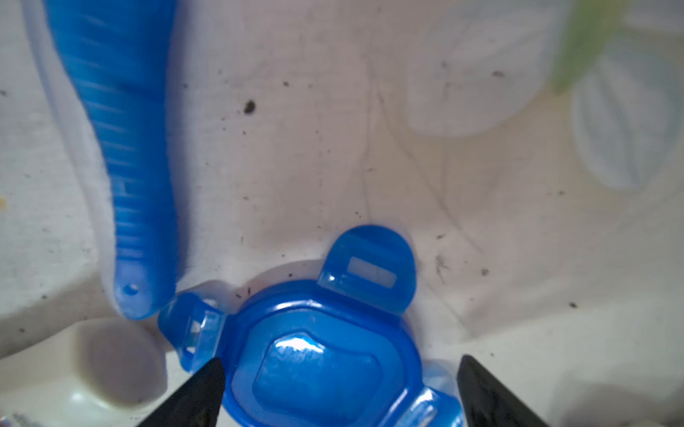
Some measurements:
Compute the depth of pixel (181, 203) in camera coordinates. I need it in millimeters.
Maybe 90 mm.
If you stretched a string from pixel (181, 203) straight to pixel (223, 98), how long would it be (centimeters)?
About 3.8 cm, straight-line.
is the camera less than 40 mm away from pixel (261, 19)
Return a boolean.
false
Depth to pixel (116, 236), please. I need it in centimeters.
Approximately 7.8 cm.
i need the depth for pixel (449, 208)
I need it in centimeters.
9.3 cm.
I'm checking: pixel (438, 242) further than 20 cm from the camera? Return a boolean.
false
